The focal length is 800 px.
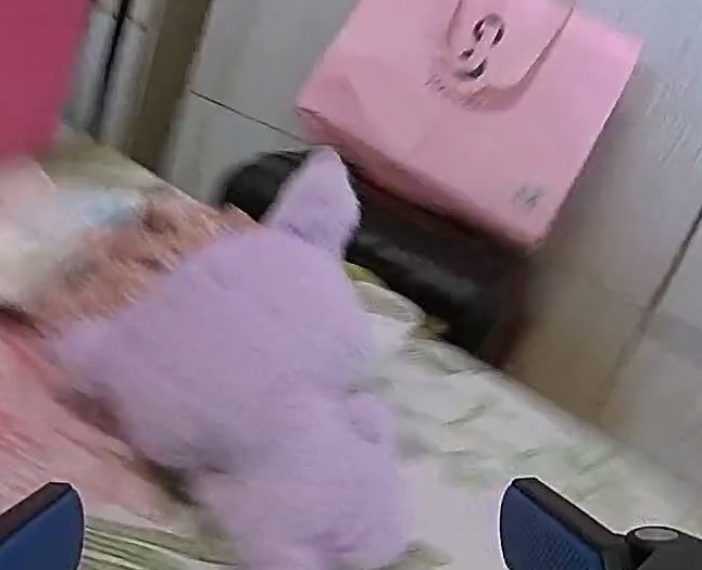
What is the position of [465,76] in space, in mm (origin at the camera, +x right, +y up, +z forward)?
(127, 229, 866)

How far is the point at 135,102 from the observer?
4.331 feet

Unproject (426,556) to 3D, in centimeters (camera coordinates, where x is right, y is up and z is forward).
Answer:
(2.6, -8.9, 25.7)

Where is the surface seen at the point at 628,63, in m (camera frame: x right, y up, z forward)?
(0.302, 0.239, 0.819)

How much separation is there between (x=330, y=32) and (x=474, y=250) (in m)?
0.366

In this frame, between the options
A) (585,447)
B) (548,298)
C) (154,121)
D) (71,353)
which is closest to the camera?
(71,353)

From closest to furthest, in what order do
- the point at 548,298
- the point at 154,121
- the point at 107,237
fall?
1. the point at 107,237
2. the point at 548,298
3. the point at 154,121

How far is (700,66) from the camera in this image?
87.2 centimetres

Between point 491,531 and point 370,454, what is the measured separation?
88 millimetres

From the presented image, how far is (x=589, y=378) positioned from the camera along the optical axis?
40.92 inches

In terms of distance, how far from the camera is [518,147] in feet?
2.759

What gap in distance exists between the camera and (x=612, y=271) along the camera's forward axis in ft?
3.237

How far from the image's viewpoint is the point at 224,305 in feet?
0.745

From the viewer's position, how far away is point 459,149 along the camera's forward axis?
2.817 feet

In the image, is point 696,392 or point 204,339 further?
point 696,392

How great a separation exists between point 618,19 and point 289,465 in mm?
837

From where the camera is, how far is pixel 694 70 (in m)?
0.876

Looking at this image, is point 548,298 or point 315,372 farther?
point 548,298

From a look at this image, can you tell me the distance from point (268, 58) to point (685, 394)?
0.713m

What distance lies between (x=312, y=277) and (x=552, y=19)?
28.57 inches

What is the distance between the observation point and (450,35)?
34.56 inches

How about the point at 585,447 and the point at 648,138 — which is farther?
the point at 648,138

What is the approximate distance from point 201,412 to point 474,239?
2.308ft
